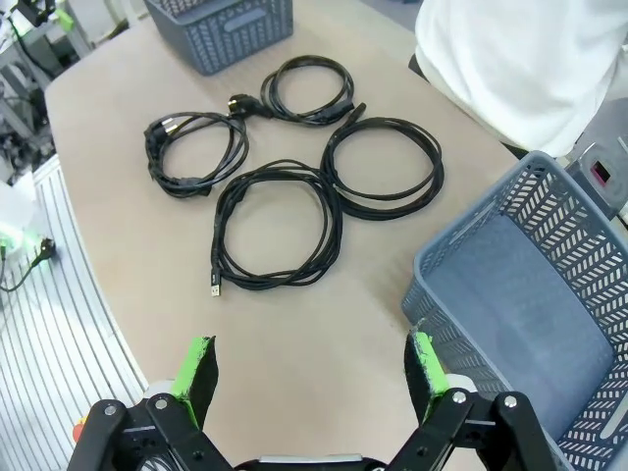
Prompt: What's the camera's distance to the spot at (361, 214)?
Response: Roughly 0.440 m from the viewpoint.

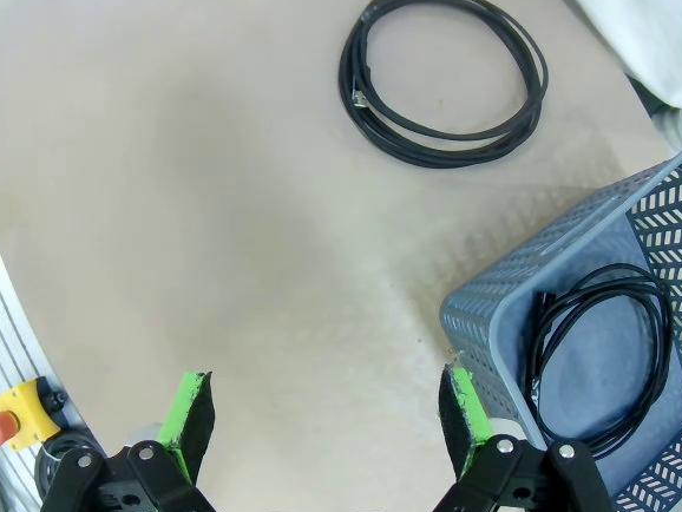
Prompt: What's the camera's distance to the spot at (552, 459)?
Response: Roughly 0.080 m from the viewpoint.

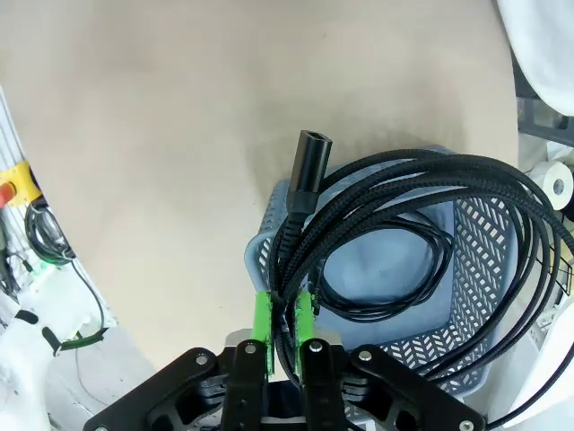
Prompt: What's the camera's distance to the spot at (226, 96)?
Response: Roughly 0.297 m from the viewpoint.

